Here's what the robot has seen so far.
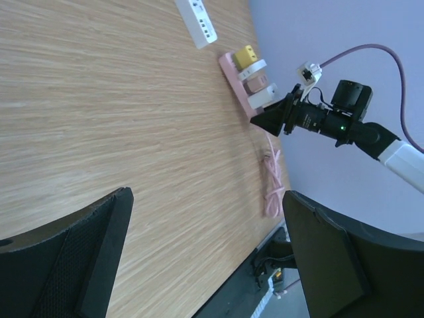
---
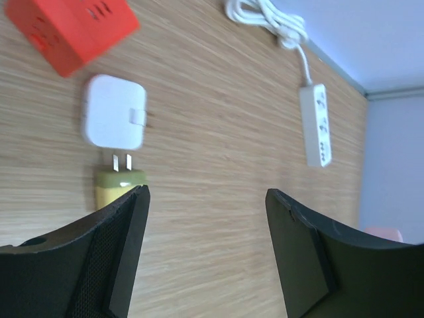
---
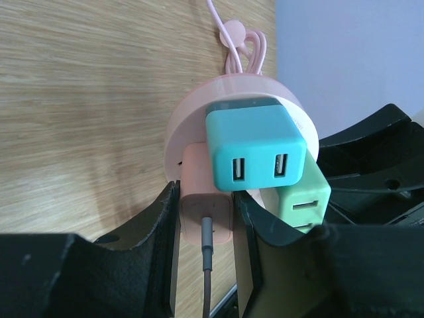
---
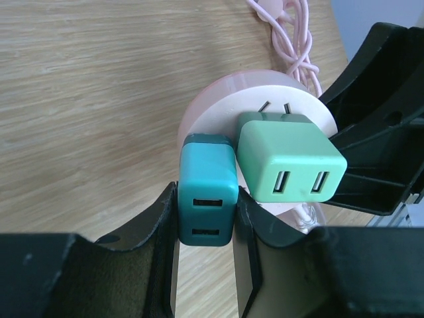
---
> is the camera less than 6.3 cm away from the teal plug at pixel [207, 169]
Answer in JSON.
{"value": false}
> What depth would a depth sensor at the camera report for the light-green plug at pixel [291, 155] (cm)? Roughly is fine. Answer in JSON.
{"value_cm": 11}
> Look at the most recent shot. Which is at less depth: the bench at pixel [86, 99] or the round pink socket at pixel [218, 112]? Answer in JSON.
{"value": "round pink socket"}
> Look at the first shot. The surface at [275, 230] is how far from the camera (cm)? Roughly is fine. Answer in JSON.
{"value_cm": 71}
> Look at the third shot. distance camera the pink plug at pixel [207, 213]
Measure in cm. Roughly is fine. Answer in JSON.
{"value_cm": 13}
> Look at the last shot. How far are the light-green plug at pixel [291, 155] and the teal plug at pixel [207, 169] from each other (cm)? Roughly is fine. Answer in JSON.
{"value_cm": 4}
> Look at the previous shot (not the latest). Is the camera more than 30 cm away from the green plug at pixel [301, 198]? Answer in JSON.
{"value": false}
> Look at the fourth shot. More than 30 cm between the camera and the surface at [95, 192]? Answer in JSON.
{"value": false}
